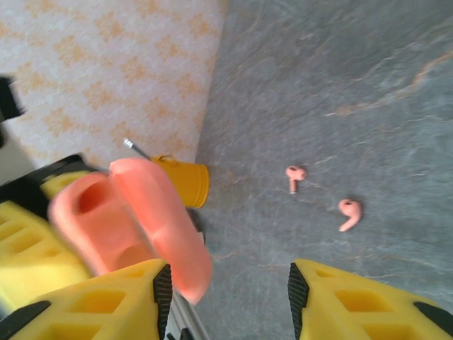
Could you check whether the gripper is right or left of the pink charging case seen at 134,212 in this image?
Right.
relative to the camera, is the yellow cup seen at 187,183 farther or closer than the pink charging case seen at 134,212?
Farther.
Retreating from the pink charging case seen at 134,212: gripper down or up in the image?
Down.
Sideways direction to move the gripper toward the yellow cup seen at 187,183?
Left.
